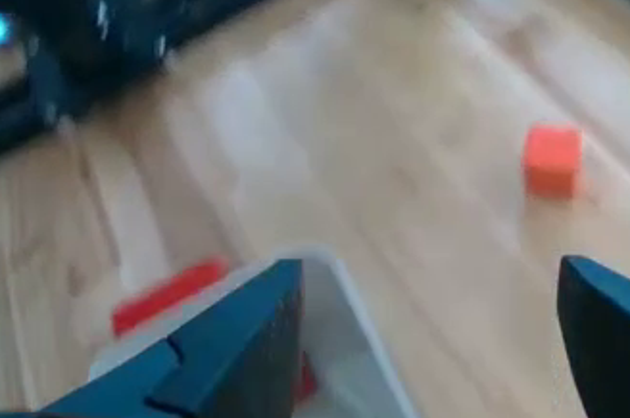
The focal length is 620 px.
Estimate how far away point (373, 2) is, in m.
0.521
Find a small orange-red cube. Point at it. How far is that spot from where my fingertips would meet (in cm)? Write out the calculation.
Where the fingertips would meet: pixel (438, 283), depth ≈ 10.9 cm
Small orange-red cube: pixel (552, 142), depth ≈ 36.5 cm
Ahead = object depth − fingertip depth = 36.5 − 10.9 = 25.6 cm
Right of the fingertips ≈ 9.2 cm
Down from the fingertips ≈ -3.9 cm
Total distance = √(ahead² + right² + down²) = √(25.6² + 9.2² + (-3.9)²) = 27.5 cm
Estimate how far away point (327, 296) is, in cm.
33.8
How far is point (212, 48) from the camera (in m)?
0.547
